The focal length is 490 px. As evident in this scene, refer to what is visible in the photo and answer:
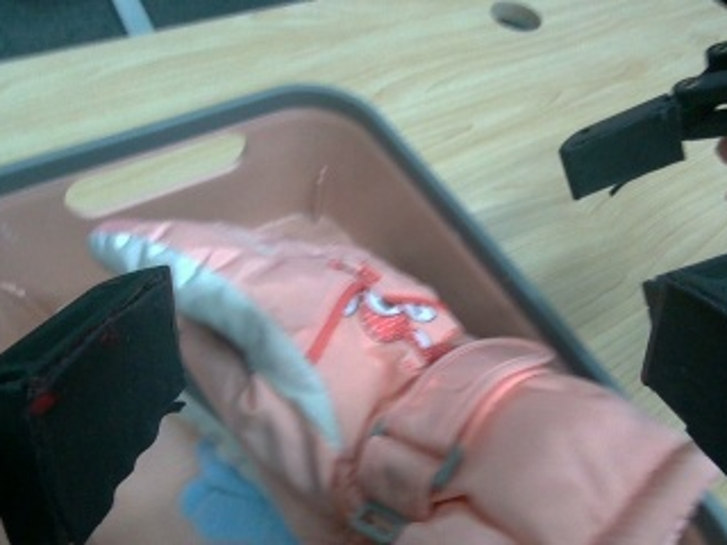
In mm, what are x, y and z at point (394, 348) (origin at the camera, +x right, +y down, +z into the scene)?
(10, 24, 158)

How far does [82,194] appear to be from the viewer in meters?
0.229

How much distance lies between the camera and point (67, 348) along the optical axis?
0.063m

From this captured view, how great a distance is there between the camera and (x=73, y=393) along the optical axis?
63 millimetres

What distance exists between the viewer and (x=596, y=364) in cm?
17.4

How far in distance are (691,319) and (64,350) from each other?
0.092 m

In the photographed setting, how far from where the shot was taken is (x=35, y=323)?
23.4cm

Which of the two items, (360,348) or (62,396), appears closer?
(62,396)

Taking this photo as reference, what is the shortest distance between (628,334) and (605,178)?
14.8 centimetres

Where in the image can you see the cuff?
(553,455)

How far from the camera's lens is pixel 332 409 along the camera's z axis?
149 millimetres

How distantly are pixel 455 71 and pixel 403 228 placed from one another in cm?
22.6

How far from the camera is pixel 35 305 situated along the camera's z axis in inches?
9.16

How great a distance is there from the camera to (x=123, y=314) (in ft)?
0.238

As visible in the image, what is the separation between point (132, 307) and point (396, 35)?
0.413m

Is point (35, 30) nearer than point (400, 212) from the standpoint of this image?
No

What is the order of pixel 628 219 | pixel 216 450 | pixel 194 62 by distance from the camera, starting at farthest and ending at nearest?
pixel 194 62 → pixel 628 219 → pixel 216 450

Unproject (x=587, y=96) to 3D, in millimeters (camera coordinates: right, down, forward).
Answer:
(187, -148, 410)
